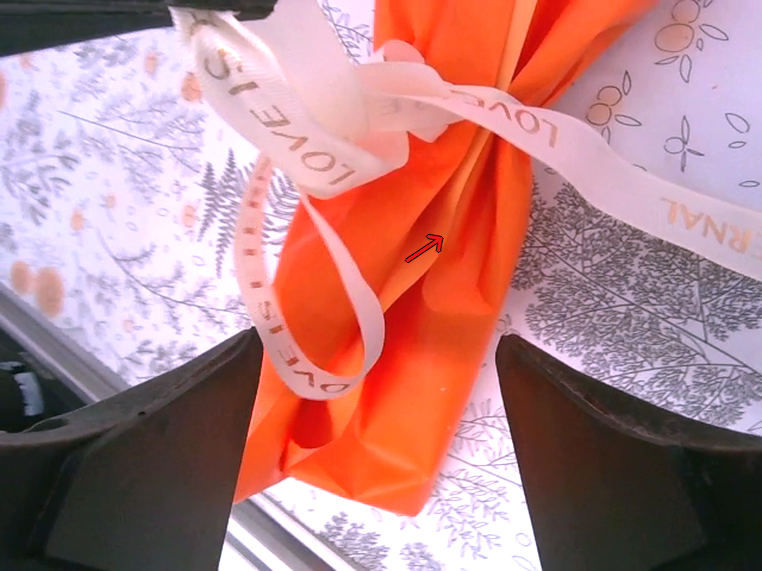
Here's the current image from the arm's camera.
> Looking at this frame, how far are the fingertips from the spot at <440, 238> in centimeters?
4.4 centimeters
